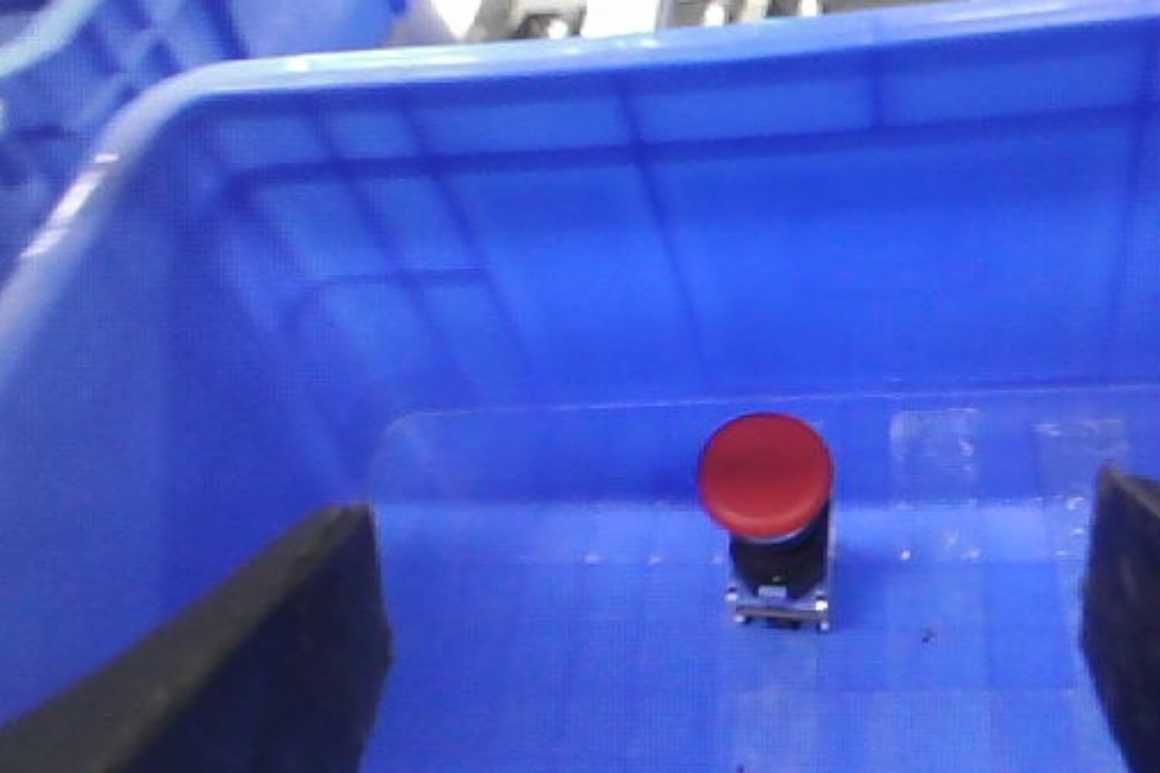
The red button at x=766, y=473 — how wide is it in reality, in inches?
About 1.4 in
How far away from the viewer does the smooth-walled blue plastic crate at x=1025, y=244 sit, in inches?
About 13.3 in
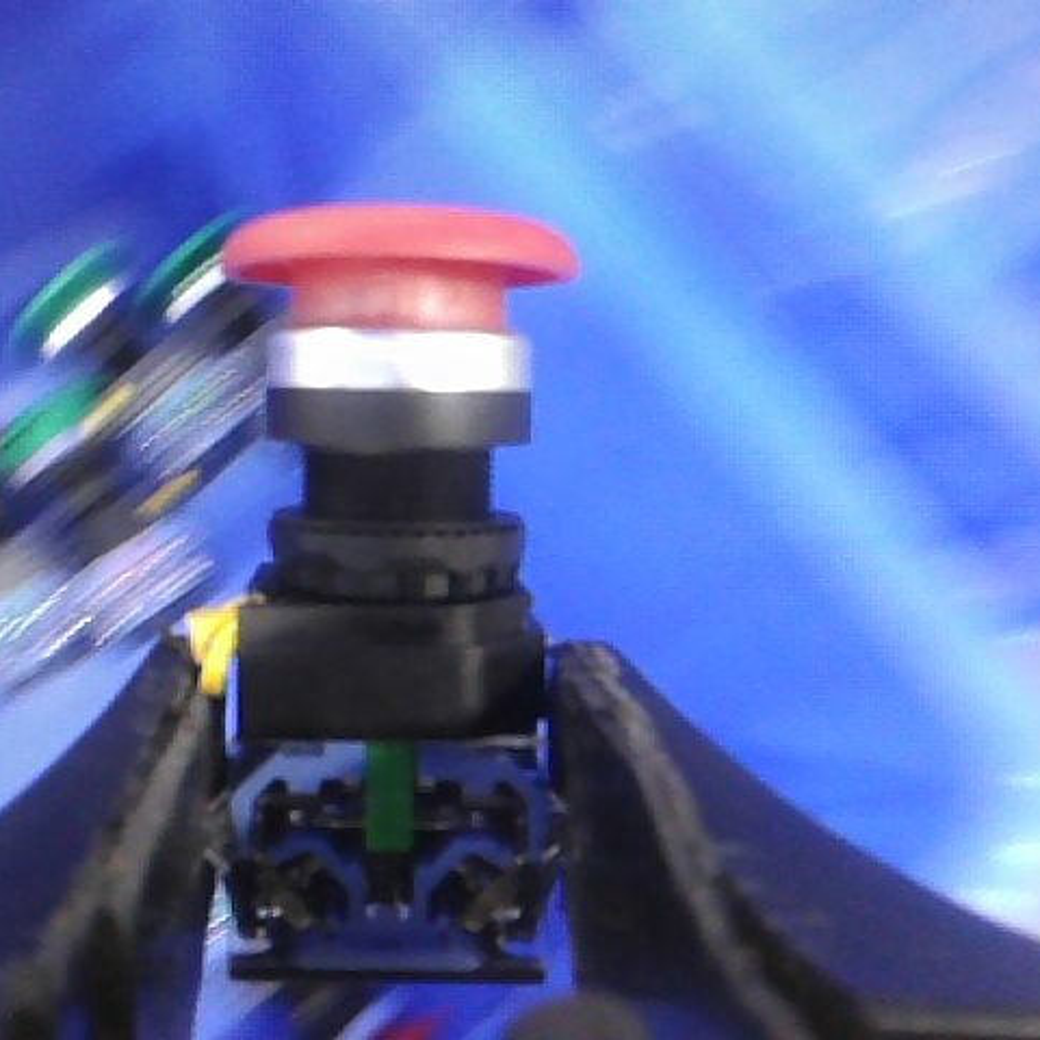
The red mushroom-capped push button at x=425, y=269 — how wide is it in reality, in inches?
About 0.5 in
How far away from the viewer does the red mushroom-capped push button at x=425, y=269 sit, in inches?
About 4.1 in
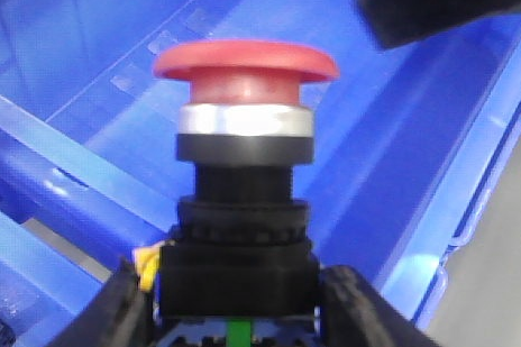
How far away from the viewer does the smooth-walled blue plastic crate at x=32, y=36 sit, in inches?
About 15.6 in
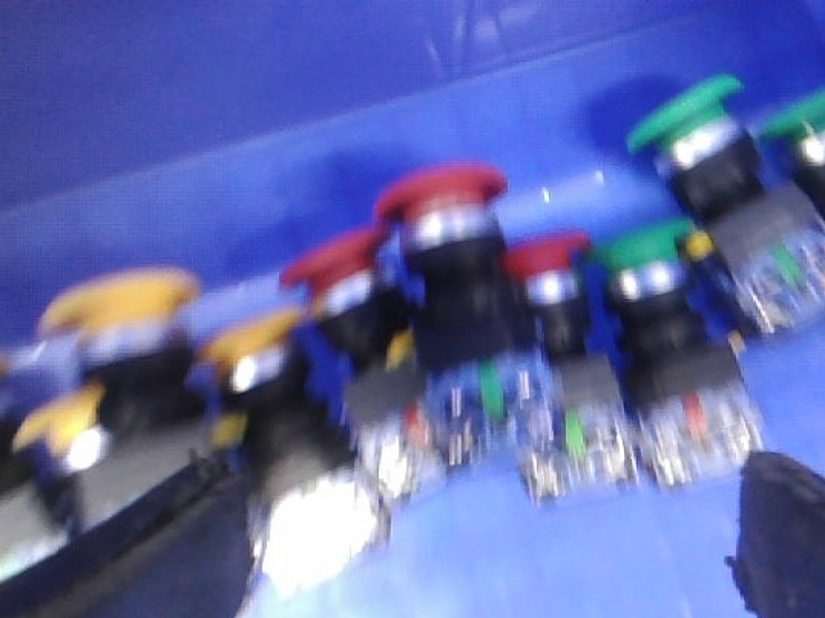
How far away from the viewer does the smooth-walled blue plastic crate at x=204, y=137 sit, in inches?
About 8.8 in
